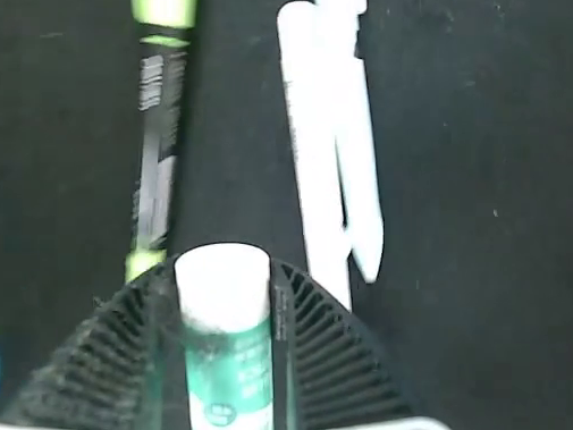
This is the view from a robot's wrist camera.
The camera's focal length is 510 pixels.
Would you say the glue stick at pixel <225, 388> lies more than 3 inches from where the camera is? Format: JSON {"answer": true}
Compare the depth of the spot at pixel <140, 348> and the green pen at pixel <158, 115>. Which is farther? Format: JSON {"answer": "green pen at pixel <158, 115>"}
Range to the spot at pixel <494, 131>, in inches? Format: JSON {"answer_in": 7.0}
